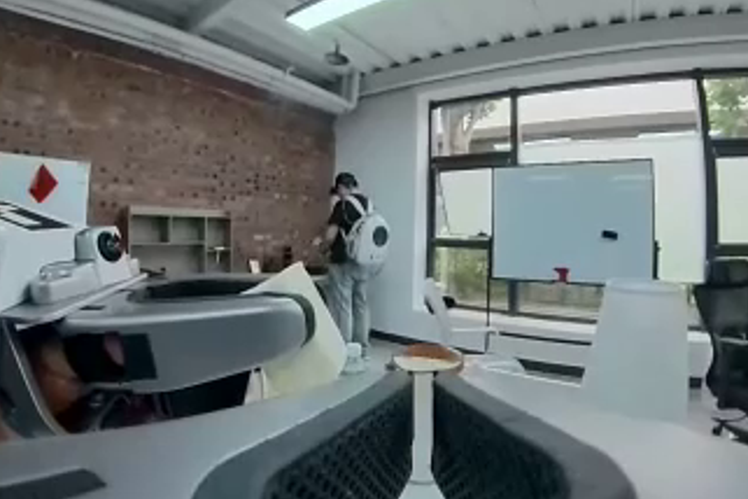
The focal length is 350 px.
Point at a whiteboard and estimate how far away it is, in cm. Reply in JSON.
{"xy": [555, 213], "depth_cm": 253.3}
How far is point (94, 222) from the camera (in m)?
1.98
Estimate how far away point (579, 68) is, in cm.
284.1
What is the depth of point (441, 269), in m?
3.78
